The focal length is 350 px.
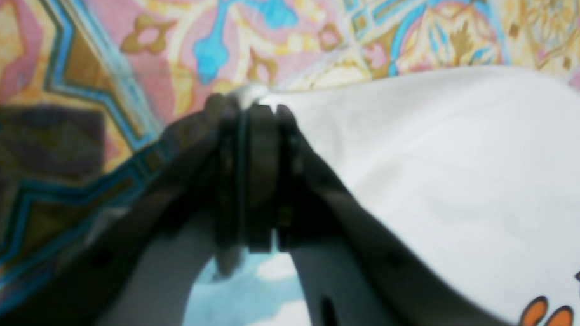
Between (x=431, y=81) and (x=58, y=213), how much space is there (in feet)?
0.540

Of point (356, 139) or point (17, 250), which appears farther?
point (356, 139)

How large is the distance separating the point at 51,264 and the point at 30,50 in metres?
0.068

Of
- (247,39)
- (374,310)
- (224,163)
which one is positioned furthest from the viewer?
(247,39)

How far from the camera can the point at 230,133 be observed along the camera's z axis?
0.325ft

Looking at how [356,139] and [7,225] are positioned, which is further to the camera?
[356,139]

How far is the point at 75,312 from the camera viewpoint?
0.166 ft

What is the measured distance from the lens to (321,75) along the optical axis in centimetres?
14.5

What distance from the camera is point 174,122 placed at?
0.393 feet

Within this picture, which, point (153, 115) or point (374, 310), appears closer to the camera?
point (374, 310)

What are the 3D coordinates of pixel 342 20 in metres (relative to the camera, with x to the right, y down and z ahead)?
(0.022, -0.061, 0.147)

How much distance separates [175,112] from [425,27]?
125mm

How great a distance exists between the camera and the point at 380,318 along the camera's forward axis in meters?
0.060

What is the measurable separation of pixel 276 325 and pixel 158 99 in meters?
0.103

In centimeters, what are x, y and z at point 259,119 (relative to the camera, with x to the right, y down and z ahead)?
(-0.9, -1.3, 10.1)

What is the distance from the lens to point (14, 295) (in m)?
0.103

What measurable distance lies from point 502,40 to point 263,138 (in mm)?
166

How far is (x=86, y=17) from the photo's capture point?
4.08 inches

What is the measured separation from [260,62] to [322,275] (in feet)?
0.275

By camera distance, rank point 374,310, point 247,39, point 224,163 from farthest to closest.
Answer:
point 247,39, point 224,163, point 374,310

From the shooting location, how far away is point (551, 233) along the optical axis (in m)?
0.225

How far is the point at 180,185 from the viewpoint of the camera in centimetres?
8.1

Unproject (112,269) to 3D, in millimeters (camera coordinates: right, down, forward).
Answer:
(-31, 19, 58)
